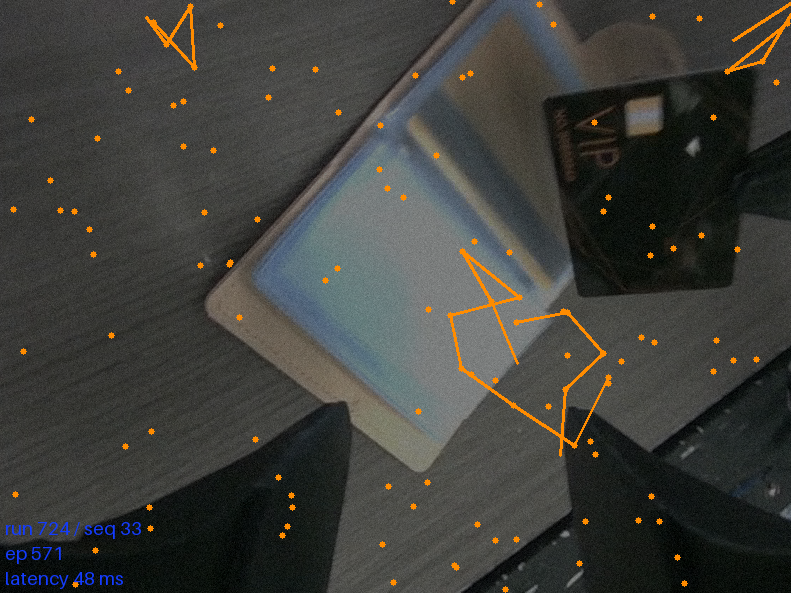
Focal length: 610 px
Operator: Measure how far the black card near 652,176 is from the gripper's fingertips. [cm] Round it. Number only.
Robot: 9
